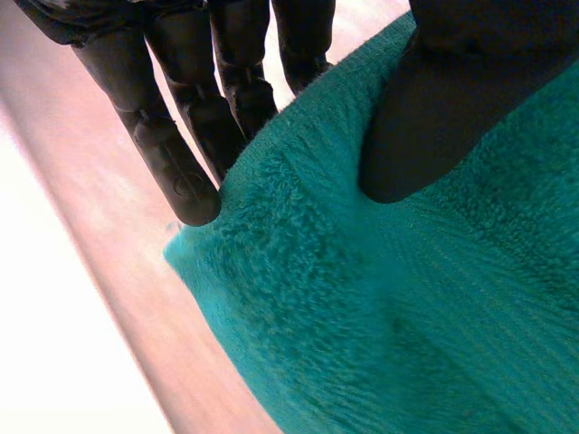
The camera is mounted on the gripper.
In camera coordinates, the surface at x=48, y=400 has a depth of 60.0 cm.
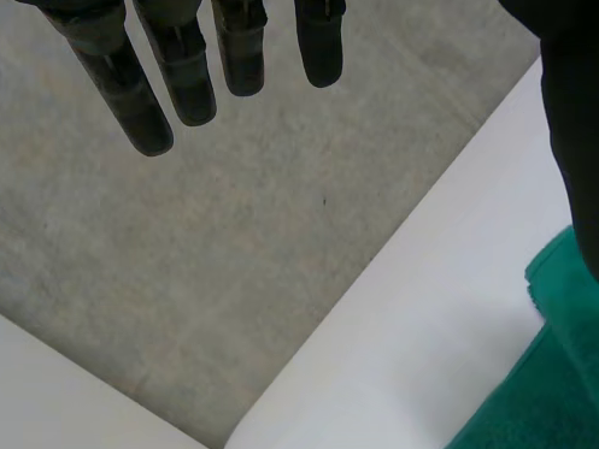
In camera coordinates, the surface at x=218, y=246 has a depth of 61.0 cm.
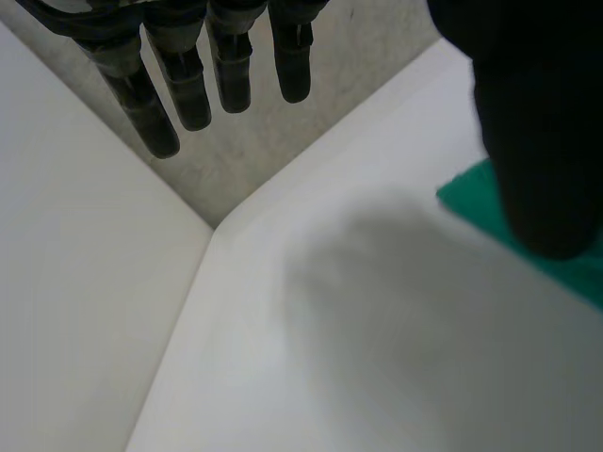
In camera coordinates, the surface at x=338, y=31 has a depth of 49.7 cm.
